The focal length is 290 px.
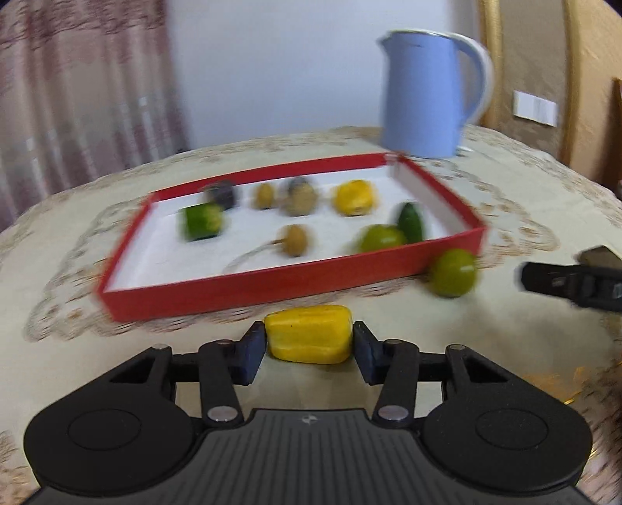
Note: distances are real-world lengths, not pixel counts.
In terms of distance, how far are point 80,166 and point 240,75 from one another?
0.73 metres

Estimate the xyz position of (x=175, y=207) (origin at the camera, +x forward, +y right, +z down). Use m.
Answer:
(0.328, -0.165, -0.063)

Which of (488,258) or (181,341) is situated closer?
(181,341)

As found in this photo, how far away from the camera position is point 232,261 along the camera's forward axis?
0.24 metres

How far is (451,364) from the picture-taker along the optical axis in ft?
0.26

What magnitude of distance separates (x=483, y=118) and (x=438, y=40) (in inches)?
22.33

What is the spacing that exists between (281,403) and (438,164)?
1.409 feet

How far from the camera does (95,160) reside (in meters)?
0.77

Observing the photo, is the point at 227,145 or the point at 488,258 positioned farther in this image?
the point at 227,145

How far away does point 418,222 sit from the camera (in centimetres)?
22.3

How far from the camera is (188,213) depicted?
0.846 ft

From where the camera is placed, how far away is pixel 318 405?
14.0 cm

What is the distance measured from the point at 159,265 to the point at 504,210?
388 mm

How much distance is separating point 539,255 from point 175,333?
1.083ft

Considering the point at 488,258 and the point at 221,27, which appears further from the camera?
the point at 221,27

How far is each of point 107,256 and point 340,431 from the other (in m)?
0.32

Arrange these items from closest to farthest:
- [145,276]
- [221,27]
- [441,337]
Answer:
[441,337] < [145,276] < [221,27]

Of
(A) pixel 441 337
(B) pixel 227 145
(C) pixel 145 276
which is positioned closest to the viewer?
(A) pixel 441 337

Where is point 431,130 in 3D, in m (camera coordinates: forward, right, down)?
(0.429, 0.207, -0.216)

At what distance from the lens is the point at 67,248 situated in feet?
0.98

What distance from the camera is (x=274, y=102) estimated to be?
3.529 feet

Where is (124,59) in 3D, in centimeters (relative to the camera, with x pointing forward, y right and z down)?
(78.4, -74.3, -80.1)

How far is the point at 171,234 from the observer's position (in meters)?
0.29
